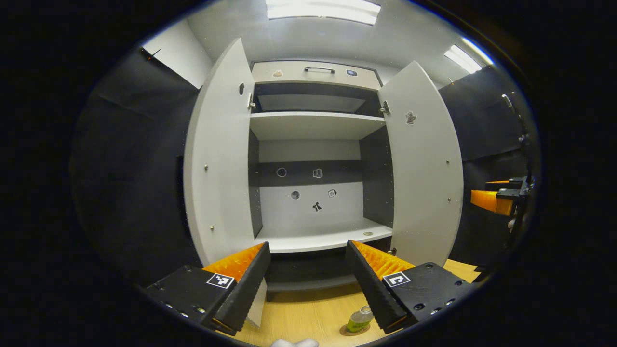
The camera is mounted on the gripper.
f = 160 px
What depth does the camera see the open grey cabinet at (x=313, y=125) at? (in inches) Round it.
20
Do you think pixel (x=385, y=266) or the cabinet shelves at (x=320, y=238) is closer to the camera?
pixel (x=385, y=266)
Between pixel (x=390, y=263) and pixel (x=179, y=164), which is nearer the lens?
pixel (x=390, y=263)
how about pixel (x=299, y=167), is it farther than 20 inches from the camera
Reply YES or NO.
YES.
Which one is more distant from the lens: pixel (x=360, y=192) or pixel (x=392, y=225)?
pixel (x=360, y=192)
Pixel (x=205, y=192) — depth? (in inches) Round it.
7
